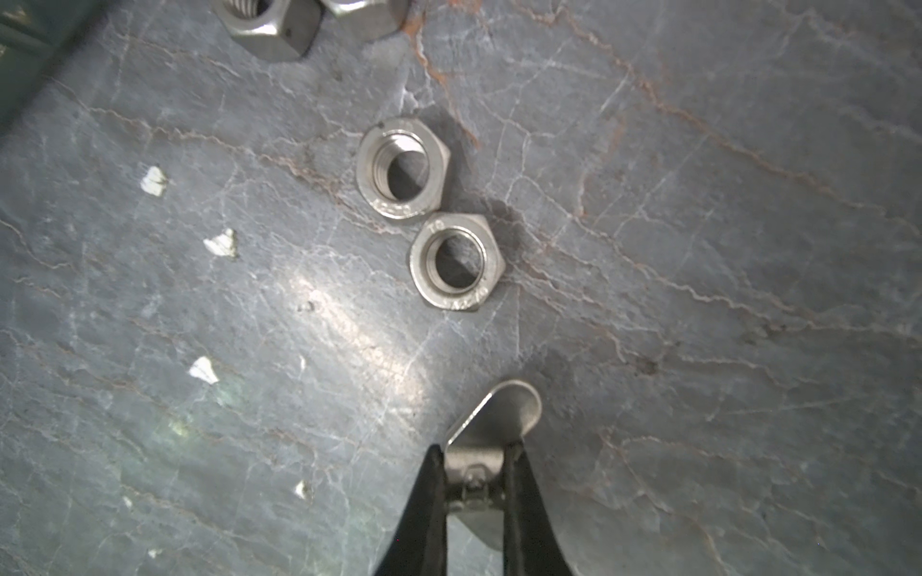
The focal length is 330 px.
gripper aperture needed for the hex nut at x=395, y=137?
It's about 24mm across.
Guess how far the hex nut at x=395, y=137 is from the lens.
Somewhere near 83mm.
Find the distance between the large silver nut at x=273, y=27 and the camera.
About 85mm from the camera.
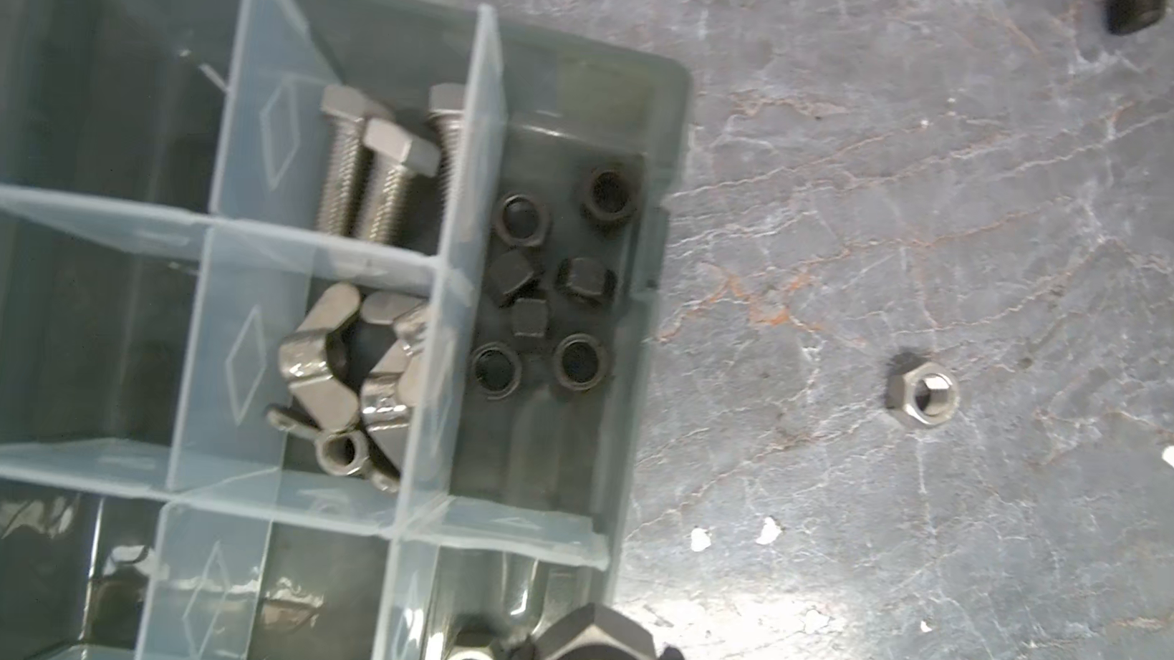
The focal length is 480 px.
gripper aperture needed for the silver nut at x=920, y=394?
It's about 29mm across.
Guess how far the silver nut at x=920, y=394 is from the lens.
Somewhere near 203mm.
